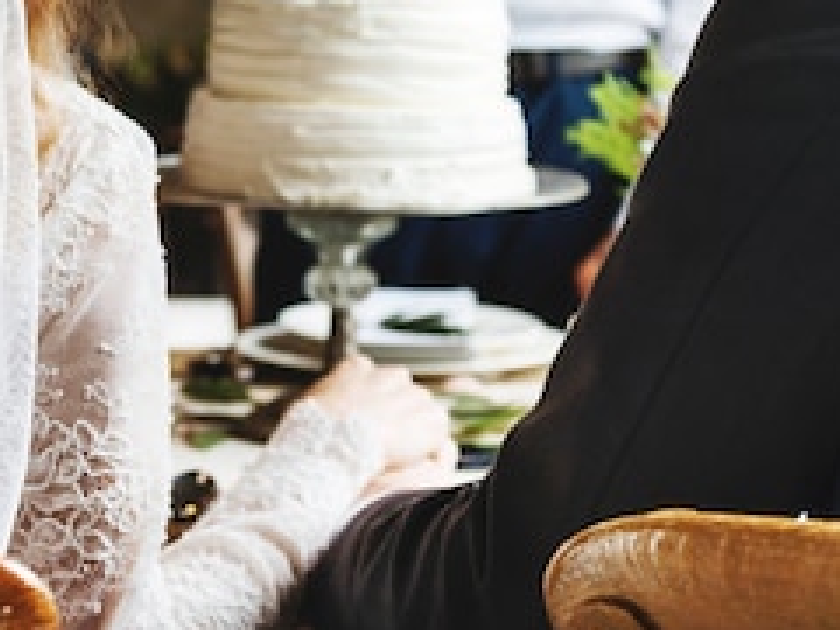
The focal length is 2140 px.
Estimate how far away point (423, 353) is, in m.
2.29
